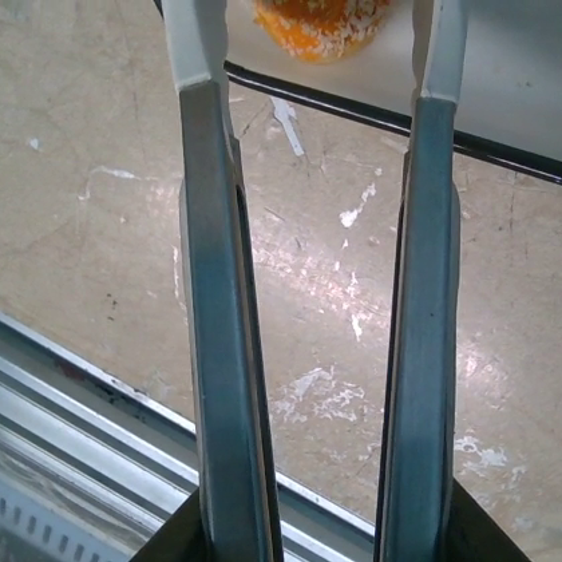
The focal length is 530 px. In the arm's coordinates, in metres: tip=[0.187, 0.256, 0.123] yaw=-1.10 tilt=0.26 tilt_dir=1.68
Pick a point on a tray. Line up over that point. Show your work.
Tray: at (535, 80)
Spot straight below the gripper: (404, 287)
Error right in the picture ≈ 0.039 m
Error up in the picture ≈ 0.072 m
Picture right, in the arm's axes = (cos(yaw), sin(yaw)) = (cos(-1.10), sin(-1.10)) = (0.454, -0.891)
Picture up, in the arm's axes = (-sin(yaw), cos(yaw)) = (0.891, 0.454)
Move = error right × picture right + error up × picture up = 0.039 × (0.454, -0.891) + 0.072 × (0.891, 0.454) = (0.082, -0.002) m
Goal = tip + move = (0.187, 0.256) + (0.082, -0.002) = (0.269, 0.254) m
Length of the move = √(0.082² + (-0.002)²) = 0.082 m
Already lined up (within 0.02 m)? 0.082 ≥ 0.02, so no
